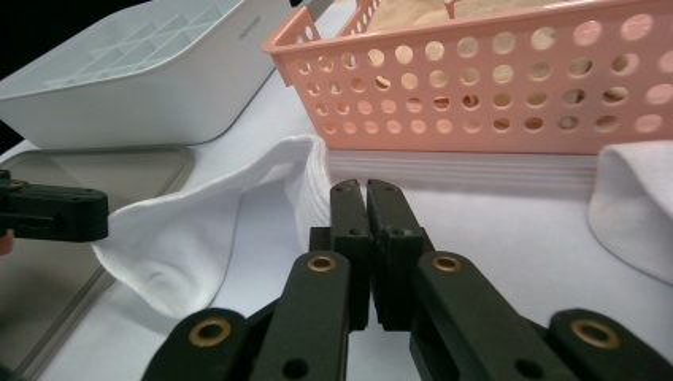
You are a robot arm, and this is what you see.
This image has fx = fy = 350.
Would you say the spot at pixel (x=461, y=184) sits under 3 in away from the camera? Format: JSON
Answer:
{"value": false}
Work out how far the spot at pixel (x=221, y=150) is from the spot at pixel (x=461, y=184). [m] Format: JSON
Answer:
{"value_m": 0.202}
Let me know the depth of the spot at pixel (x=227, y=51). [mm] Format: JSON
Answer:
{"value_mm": 305}
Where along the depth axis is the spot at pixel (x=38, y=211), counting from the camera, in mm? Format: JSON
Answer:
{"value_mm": 167}
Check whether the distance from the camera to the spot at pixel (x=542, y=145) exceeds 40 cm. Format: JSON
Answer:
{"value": false}
